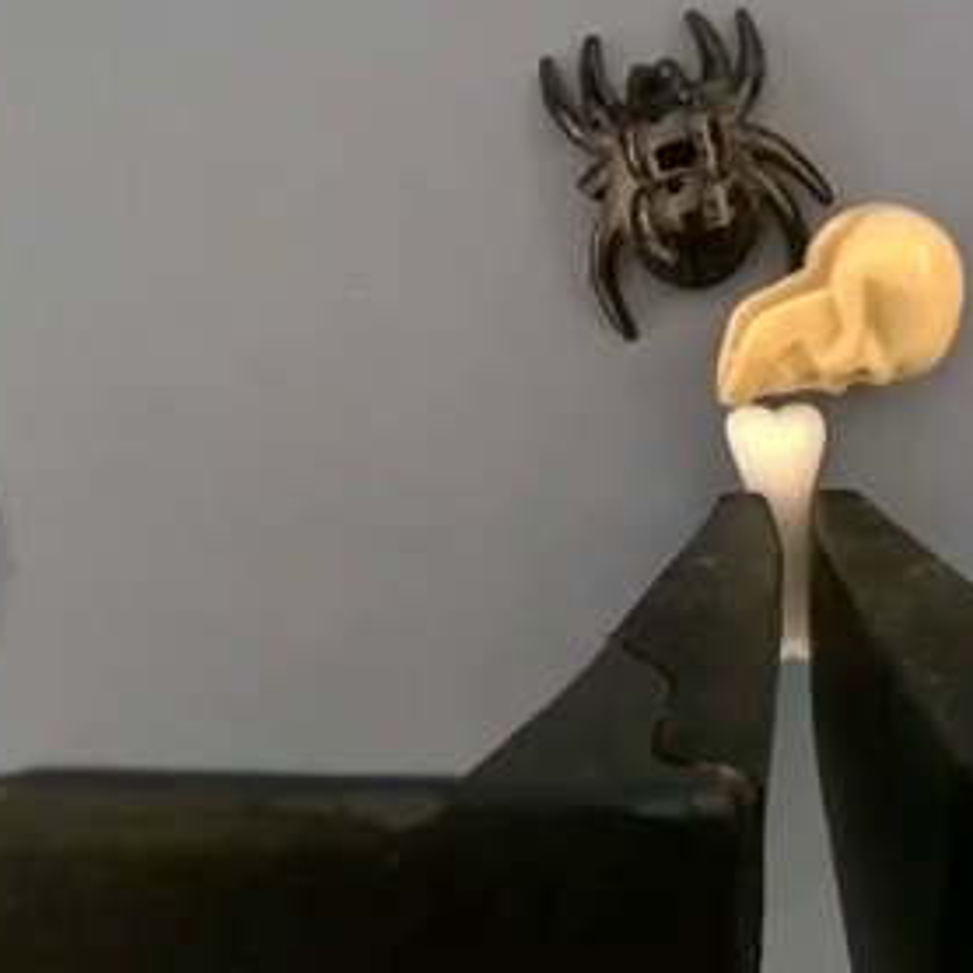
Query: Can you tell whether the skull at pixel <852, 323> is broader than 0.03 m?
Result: No.
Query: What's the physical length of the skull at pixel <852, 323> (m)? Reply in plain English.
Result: 0.021 m, roughly.
